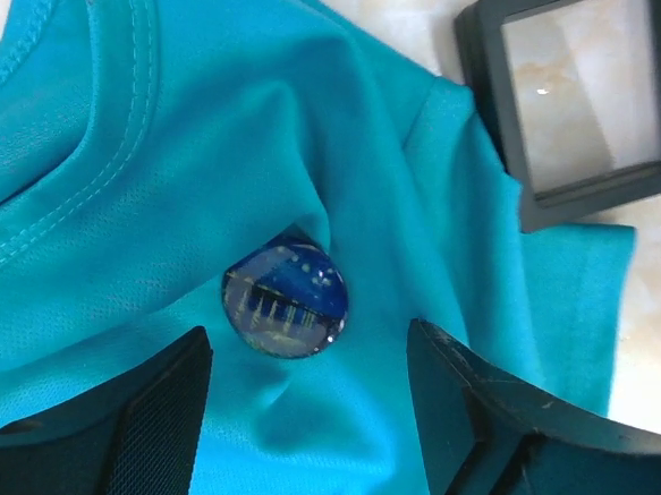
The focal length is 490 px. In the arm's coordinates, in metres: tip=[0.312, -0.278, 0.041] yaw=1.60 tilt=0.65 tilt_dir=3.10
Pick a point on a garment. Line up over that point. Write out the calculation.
Garment: at (167, 129)
Spot straight below the gripper: (312, 324)
Offset right in the picture ≈ -0.038 m
Offset up in the picture ≈ 0.059 m
Picture right, in the arm's axes = (cos(yaw), sin(yaw)) = (cos(1.60), sin(1.60)) = (-0.029, 1.000)
Picture up, in the arm's axes = (-sin(yaw), cos(yaw)) = (-1.000, -0.029)
Move = offset right × picture right + offset up × picture up = -0.038 × (-0.029, 1.000) + 0.059 × (-1.000, -0.029) = (-0.058, -0.040) m
Goal = tip + move = (0.312, -0.278) + (-0.058, -0.040) = (0.254, -0.318) m
Length of the move = √((-0.058)² + (-0.040)²) = 0.070 m
Lined up before the move (within 0.02 m)? 0.070 ≥ 0.02, so no
